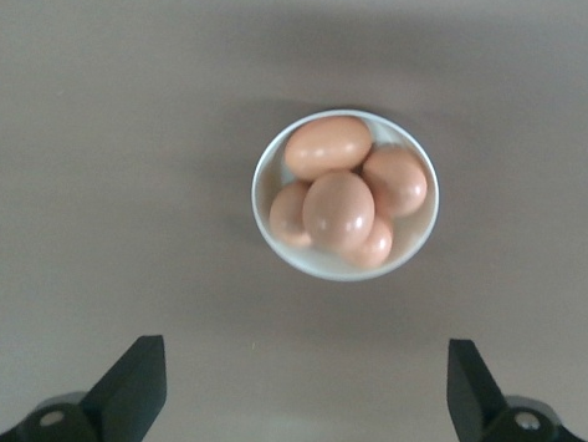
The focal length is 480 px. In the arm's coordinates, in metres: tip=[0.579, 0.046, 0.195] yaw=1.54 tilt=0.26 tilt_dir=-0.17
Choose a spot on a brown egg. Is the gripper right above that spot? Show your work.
Brown egg: pixel (331, 142)
Where the gripper would land: (331, 192)
Gap right in the picture ≈ -0.001 m
Gap up in the picture ≈ 0.025 m
Picture right, in the arm's axes = (cos(yaw), sin(yaw)) = (cos(1.54), sin(1.54)) = (0.031, 1.000)
Picture up, in the arm's axes = (-sin(yaw), cos(yaw)) = (-1.000, 0.031)
Move = gap right × picture right + gap up × picture up = -0.001 × (0.031, 1.000) + 0.025 × (-1.000, 0.031) = (-0.025, 0.000) m
Goal = tip + move = (0.579, 0.046) + (-0.025, 0.000) = (0.554, 0.046) m
Length of the move = √((-0.025)² + 0.000²) = 0.025 m
Lined up (within 0.02 m)? 0.025 ≥ 0.02, so no
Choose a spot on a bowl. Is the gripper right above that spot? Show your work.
Bowl: pixel (410, 229)
Where the gripper would land: (331, 192)
Gap right in the picture ≈ 0.051 m
Gap up in the picture ≈ -0.036 m
Picture right, in the arm's axes = (cos(yaw), sin(yaw)) = (cos(1.54), sin(1.54)) = (0.031, 1.000)
Picture up, in the arm's axes = (-sin(yaw), cos(yaw)) = (-1.000, 0.031)
Move = gap right × picture right + gap up × picture up = 0.051 × (0.031, 1.000) + (-0.036) × (-1.000, 0.031) = (0.038, 0.050) m
Goal = tip + move = (0.579, 0.046) + (0.038, 0.050) = (0.617, 0.096) m
Length of the move = √(0.038² + 0.050²) = 0.063 m
Lined up (within 0.02 m)? 0.063 ≥ 0.02, so no
